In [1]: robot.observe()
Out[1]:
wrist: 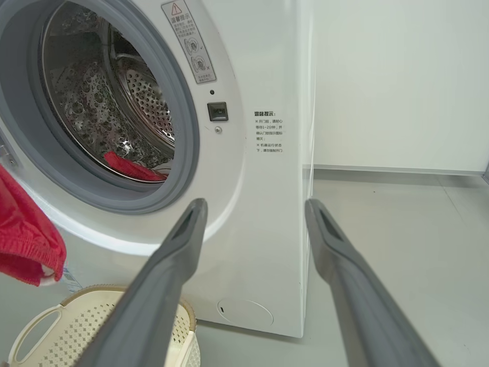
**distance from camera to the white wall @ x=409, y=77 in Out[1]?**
It's roughly 699 millimeters from the lens.

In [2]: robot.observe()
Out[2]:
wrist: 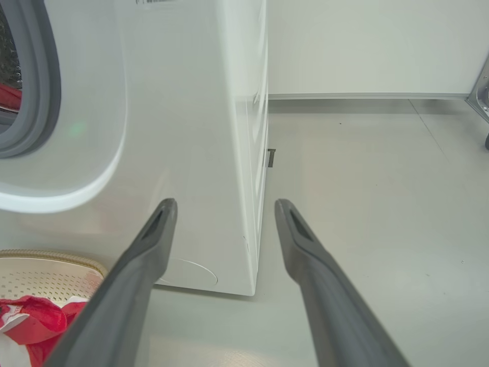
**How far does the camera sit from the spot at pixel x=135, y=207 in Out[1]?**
Maybe 388 millimeters.

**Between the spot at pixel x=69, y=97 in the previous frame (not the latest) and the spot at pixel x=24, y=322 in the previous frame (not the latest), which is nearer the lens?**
I'd say the spot at pixel x=69, y=97 in the previous frame (not the latest).

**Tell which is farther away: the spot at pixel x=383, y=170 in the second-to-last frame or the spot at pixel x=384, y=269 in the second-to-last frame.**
The spot at pixel x=383, y=170 in the second-to-last frame is further.

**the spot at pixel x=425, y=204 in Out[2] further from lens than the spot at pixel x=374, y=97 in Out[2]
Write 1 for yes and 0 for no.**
0

